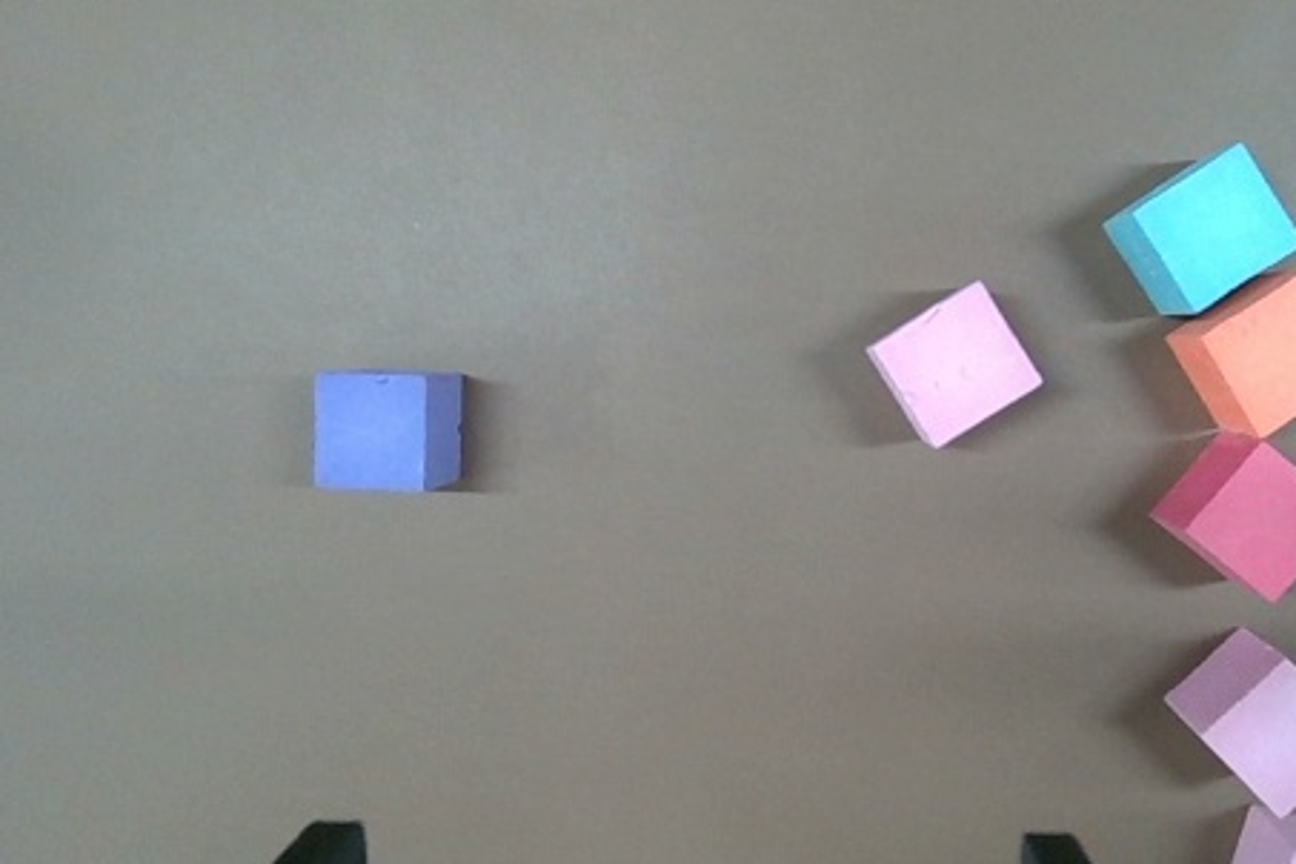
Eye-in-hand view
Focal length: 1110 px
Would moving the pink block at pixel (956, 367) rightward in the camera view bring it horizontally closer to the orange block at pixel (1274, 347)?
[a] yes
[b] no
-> [a] yes
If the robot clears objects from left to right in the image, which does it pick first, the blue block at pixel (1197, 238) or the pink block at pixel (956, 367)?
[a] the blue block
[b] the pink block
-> [b] the pink block
